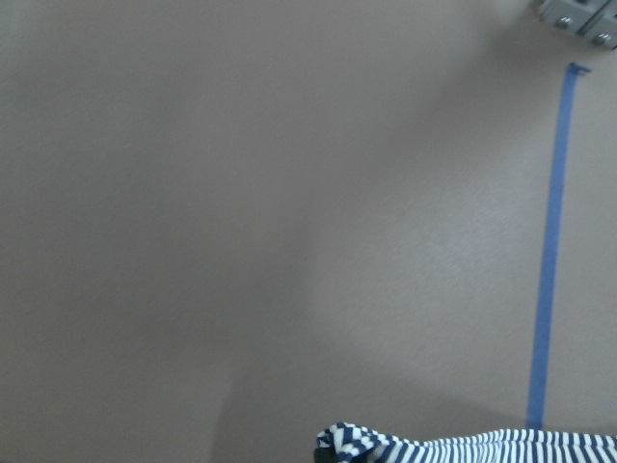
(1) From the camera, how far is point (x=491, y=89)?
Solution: 31.4 centimeters
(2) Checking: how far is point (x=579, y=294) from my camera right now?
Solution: 27.2 centimeters
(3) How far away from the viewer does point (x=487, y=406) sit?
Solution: 23.8 centimeters
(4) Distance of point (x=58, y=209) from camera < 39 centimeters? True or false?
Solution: true
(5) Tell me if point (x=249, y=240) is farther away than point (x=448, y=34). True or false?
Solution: false
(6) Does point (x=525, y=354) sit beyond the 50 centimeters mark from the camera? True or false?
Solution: false
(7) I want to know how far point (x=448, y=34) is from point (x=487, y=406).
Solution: 25.1 centimeters
